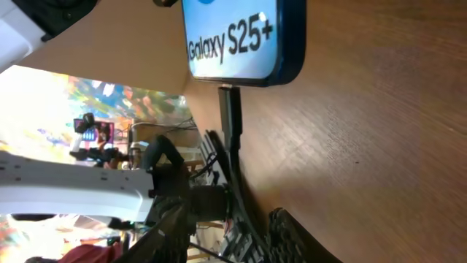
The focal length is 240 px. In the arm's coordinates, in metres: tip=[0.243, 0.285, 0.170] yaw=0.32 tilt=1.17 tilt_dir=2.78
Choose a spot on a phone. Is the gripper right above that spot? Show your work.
Phone: at (245, 33)
Going straight down, the gripper lands at: (442, 200)
Error right in the image: about 0.037 m (measured in the arm's xy plane; from this camera angle, the point appears left of the landing spot)
Error up in the image: about 0.055 m
Image right, in the arm's axes = (cos(yaw), sin(yaw)) = (cos(0.32), sin(0.32)) = (0.949, 0.315)
Image up, in the arm's axes = (-sin(yaw), cos(yaw)) = (-0.315, 0.949)
Move = error right * image right + error up * image up = 0.037 * (0.949, 0.315) + 0.055 * (-0.315, 0.949) = (0.018, 0.064) m
New position = tip + move = (0.243, 0.285) + (0.018, 0.064) = (0.261, 0.349) m
Distance to move = sqrt(0.018^2 + 0.064^2) = 0.066 m
Lined up (within 0.02 m)? 0.066 >= 0.02, so no
